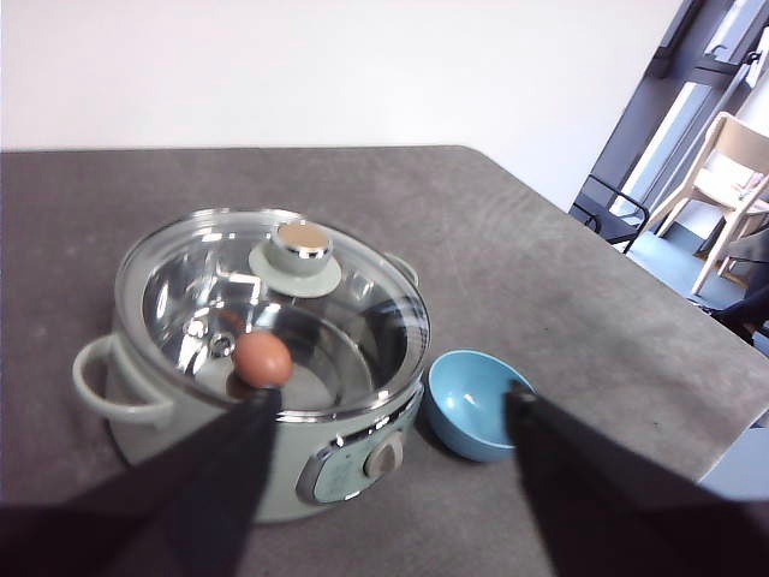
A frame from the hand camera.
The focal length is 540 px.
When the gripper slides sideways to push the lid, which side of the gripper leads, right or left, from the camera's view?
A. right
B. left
B.
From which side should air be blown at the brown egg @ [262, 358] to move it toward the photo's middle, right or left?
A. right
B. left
B.
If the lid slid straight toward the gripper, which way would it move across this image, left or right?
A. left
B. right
B.
